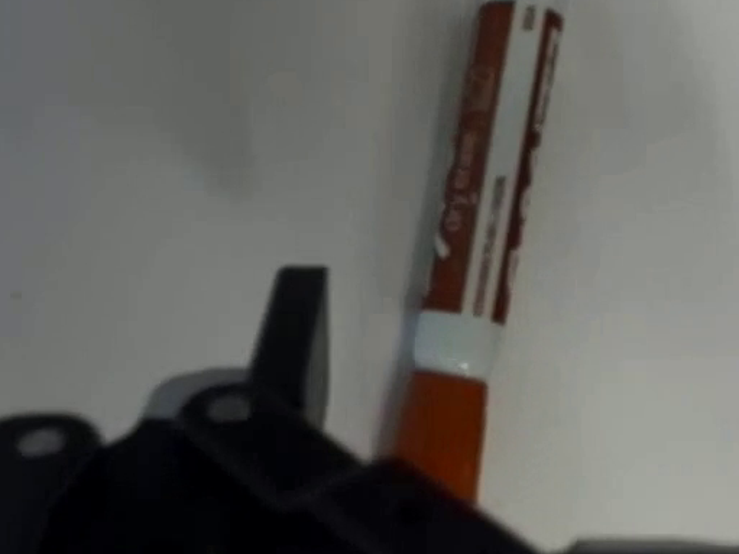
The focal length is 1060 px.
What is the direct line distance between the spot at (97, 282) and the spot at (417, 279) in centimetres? Roughly 6.3 cm.
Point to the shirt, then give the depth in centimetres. The camera can't see the shirt from here.
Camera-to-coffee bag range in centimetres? I don't see a coffee bag.
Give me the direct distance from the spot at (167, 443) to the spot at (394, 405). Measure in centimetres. Close to 9.8 cm.
